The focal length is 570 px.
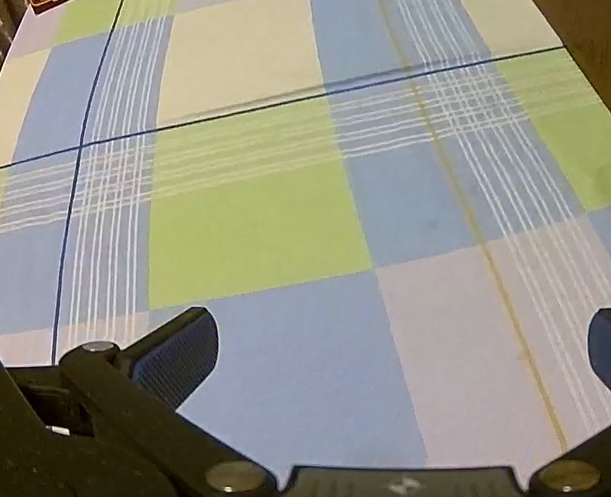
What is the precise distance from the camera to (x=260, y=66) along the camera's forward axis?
487mm

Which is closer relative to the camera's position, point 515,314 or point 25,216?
point 515,314

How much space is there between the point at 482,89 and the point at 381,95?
0.271 feet

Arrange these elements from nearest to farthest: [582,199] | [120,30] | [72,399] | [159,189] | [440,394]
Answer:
[72,399], [440,394], [582,199], [159,189], [120,30]

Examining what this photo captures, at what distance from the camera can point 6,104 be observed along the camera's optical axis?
0.524 meters

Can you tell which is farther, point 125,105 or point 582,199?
point 125,105

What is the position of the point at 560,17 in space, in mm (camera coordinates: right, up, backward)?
(222, 202, -436)

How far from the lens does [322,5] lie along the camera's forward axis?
526 millimetres

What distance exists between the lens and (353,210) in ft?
1.259

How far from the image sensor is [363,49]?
48.0cm

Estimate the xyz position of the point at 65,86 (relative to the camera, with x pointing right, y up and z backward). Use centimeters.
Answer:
(-24.6, 15.3, -52.0)

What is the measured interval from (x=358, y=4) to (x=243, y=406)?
1.287 ft

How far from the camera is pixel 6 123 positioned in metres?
0.506

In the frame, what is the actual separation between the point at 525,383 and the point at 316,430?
11.7cm

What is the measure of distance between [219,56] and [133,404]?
472 millimetres

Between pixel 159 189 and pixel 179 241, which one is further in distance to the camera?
pixel 159 189

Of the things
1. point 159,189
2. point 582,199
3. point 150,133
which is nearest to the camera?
point 582,199

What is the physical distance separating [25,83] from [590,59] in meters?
0.551

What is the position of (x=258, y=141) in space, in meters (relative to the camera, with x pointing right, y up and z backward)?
(-0.037, 0.082, -0.437)

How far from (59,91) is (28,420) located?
0.521 m

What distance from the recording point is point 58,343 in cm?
36.1

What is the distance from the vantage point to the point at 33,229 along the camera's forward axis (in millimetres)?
423

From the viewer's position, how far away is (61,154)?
46.7cm
